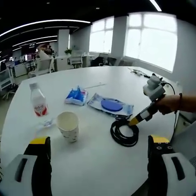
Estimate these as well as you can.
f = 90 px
> i need the depth for point column 70, row 168
~168 millimetres
> The white table near column 92, row 163 is less than 500 millimetres from camera, true? Return a boolean.
true
> Quick one: depth of the blue tissue packet near column 76, row 96?
~433 millimetres
